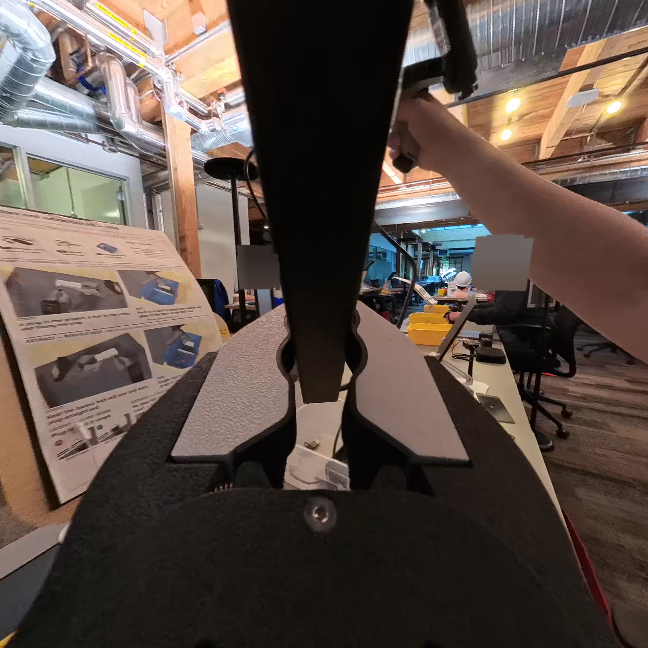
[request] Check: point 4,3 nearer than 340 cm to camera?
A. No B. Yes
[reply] B.
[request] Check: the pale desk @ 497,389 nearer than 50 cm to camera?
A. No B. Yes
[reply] A.
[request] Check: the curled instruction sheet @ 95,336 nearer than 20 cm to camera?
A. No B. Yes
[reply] A.
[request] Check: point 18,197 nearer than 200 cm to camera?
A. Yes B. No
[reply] B.
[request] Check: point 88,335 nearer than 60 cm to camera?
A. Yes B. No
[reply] A.
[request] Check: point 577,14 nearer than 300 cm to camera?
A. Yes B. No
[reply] A.
